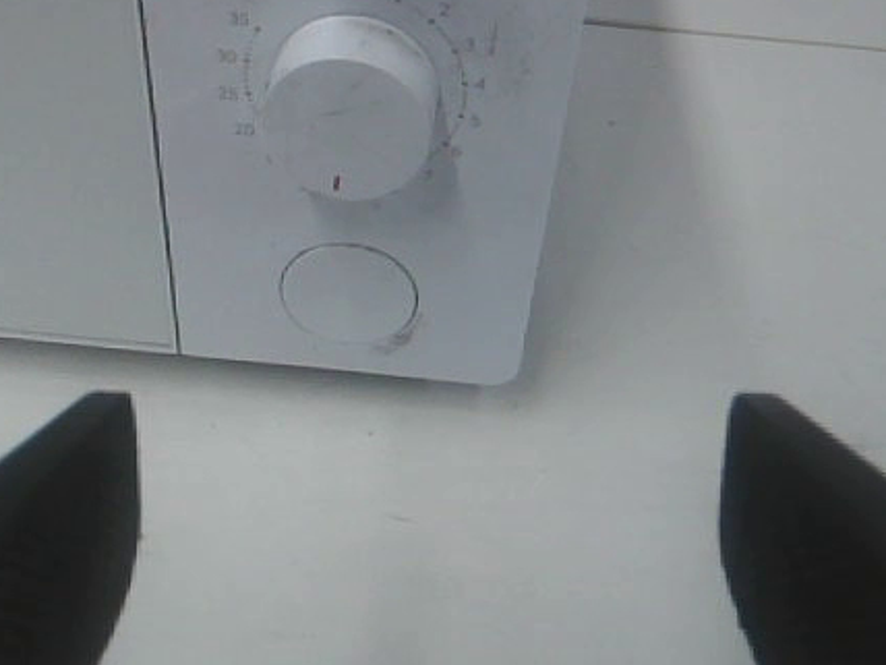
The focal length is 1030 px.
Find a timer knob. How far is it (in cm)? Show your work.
Position in the image: (352, 108)
Opposite edges: (351, 17), (351, 201)
Size in pixels = 201 - 17 = 184 px
Actual size: about 4.0 cm
Distance = focal length * actual size / size in pixels = 1030 * 4.0 / 184 = 22.4 cm
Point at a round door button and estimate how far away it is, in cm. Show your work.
Position in the image: (348, 297)
Opposite edges: (282, 295), (417, 295)
Size in pixels = 417 - 282 = 135 px
Actual size: about 3.5 cm
Distance = focal length * actual size / size in pixels = 1030 * 3.5 / 135 = 26.7 cm
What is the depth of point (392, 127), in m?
0.214
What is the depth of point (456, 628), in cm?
24.5
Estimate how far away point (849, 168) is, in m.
0.414
